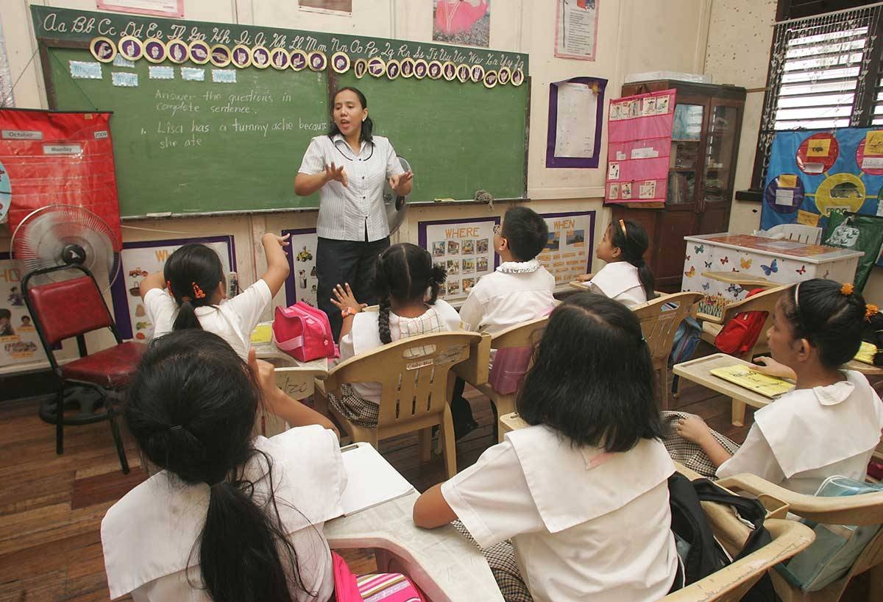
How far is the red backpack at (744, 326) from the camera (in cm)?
244.3
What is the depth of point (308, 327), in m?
1.88
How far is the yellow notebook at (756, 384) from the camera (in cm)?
170.0
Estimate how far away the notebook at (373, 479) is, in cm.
110.6
